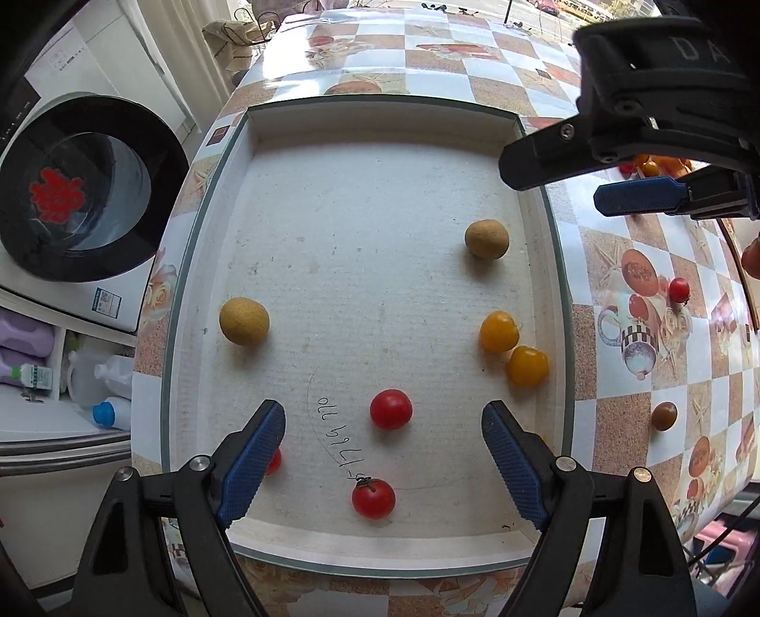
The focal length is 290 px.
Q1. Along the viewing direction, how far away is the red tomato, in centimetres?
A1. 13.4 cm.

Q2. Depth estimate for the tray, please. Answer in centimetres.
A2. 17.6 cm.

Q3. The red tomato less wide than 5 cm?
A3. Yep.

